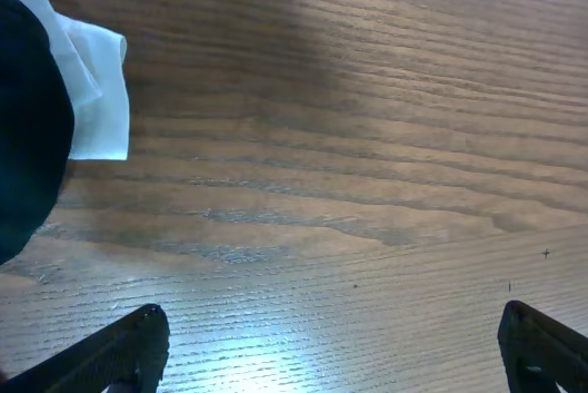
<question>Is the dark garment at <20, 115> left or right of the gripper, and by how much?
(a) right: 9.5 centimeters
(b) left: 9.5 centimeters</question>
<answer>(b) left: 9.5 centimeters</answer>
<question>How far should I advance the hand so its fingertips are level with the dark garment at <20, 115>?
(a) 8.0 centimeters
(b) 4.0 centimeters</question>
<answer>(b) 4.0 centimeters</answer>
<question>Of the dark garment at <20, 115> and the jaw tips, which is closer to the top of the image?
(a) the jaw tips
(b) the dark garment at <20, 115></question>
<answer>(b) the dark garment at <20, 115></answer>
